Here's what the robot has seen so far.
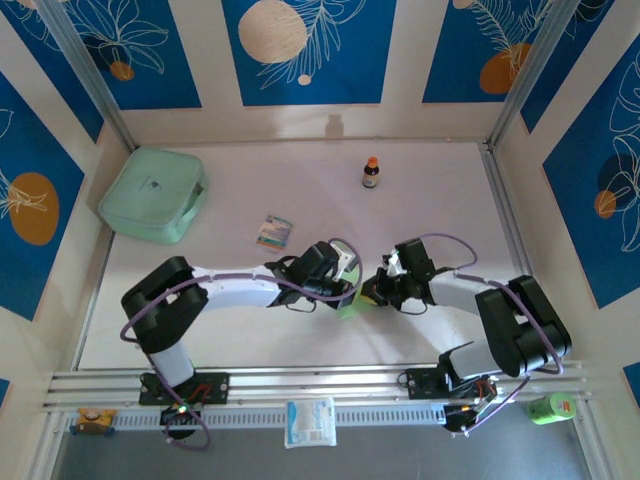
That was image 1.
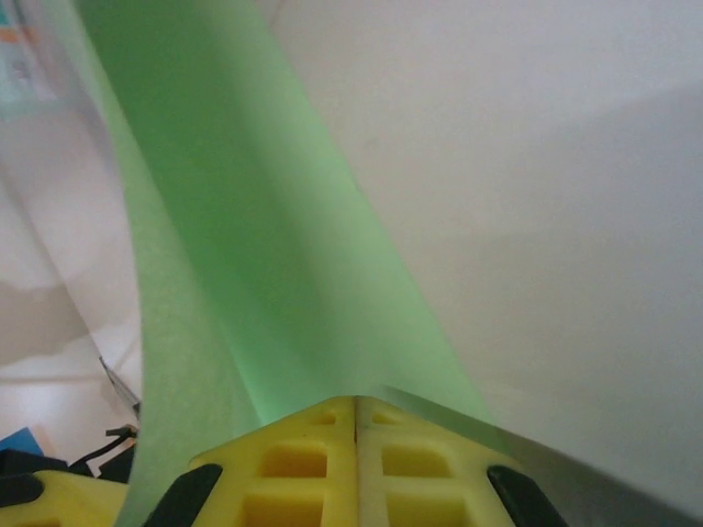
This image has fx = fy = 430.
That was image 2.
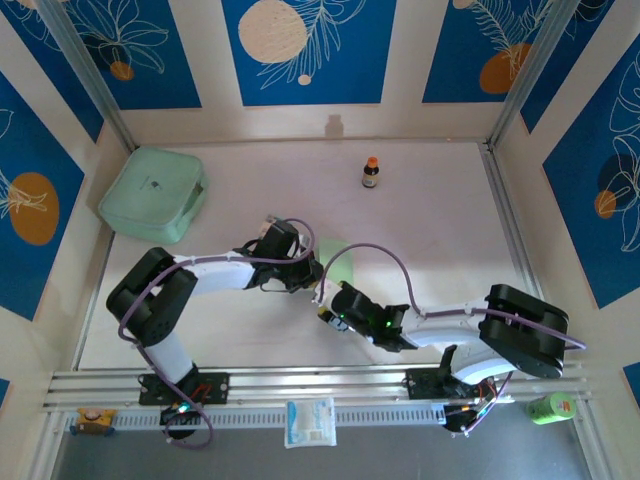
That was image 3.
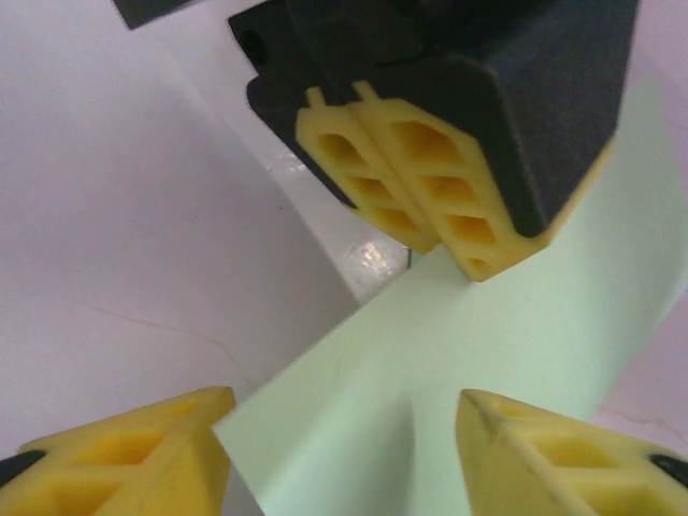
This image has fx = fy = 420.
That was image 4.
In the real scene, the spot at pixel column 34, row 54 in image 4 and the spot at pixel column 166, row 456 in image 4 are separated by 14.8 cm, point to point.
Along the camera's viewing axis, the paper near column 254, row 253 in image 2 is 11.7 cm out.
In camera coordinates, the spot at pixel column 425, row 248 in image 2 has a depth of 7.5 cm.
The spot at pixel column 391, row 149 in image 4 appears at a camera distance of 6.4 cm.
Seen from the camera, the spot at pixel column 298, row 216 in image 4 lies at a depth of 14.9 cm.
